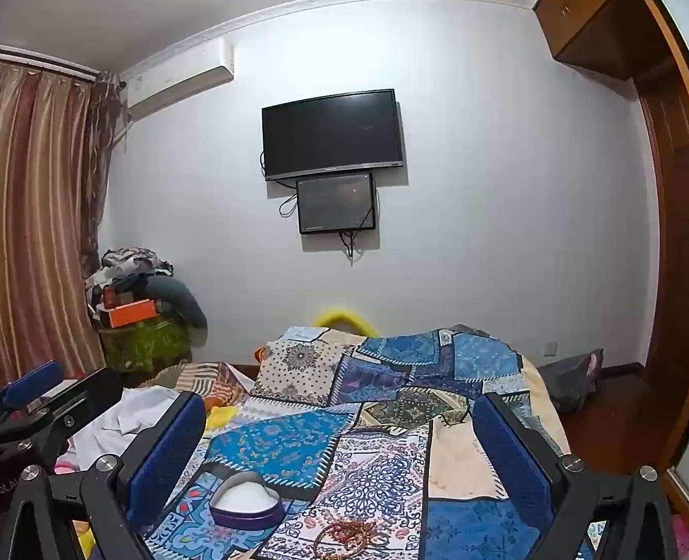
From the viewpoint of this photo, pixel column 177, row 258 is 6.1 ft away.
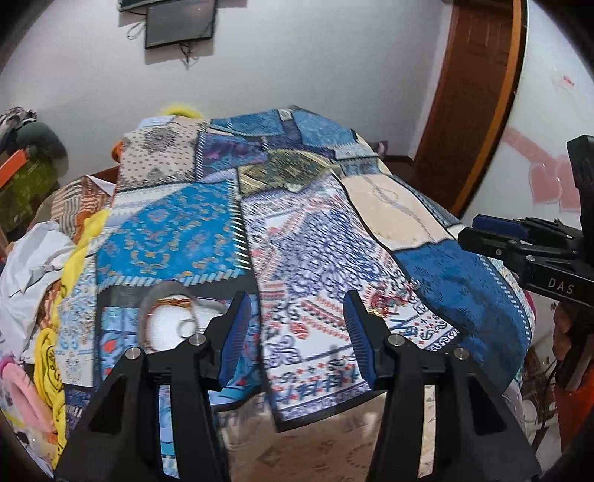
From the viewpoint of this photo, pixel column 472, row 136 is 4.2 ft away.
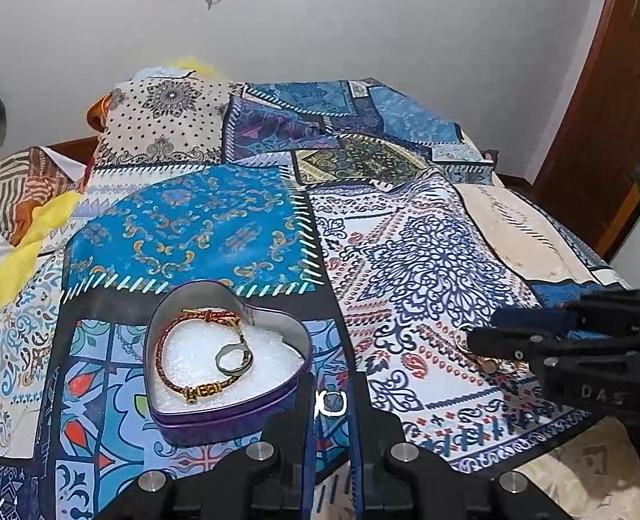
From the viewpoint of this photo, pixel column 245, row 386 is 0.6 ft away.
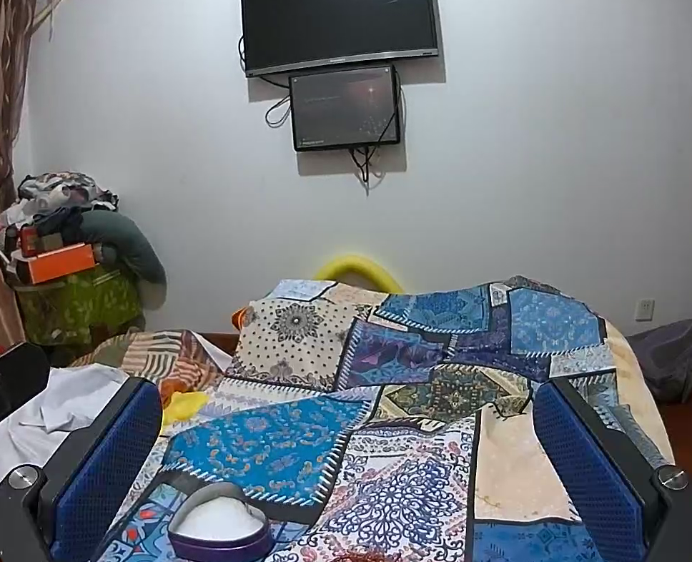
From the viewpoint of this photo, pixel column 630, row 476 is 0.2 ft away.
